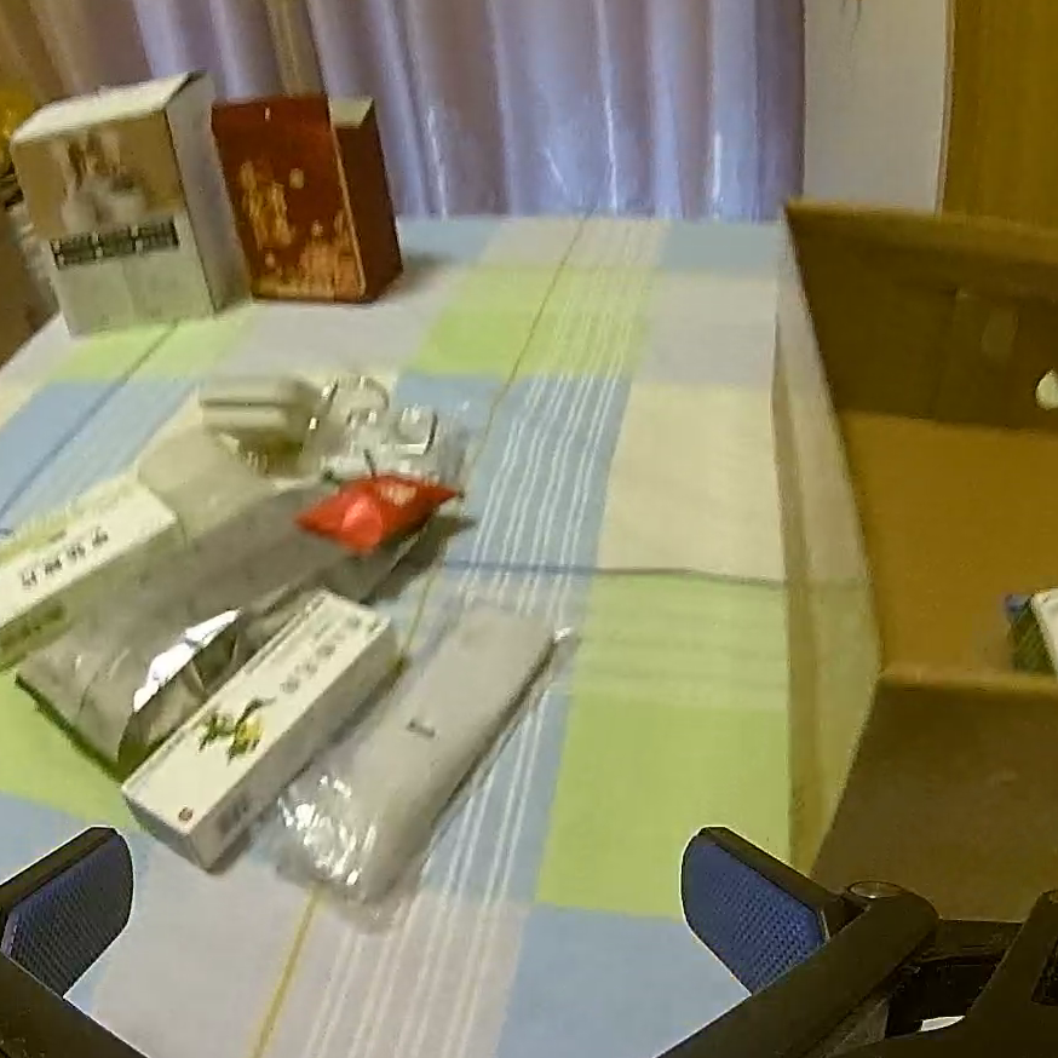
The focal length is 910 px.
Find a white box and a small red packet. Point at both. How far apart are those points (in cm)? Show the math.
White box: at (256, 734), depth ≈ 33.2 cm
Small red packet: at (371, 510), depth ≈ 40.7 cm
Gap in the image plane ≈ 10.0 cm
Depth gap = 40.7 − 33.2 = 7.5 cm
Straight-line distance = √(gap in the image plane² + depth gap²) = √(10.0² + 7.5²) = 12.5 cm
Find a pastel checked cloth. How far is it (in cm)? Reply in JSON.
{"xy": [598, 351], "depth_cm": 54.3}
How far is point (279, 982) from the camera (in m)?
0.284
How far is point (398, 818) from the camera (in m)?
0.307
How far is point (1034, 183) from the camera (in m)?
0.554
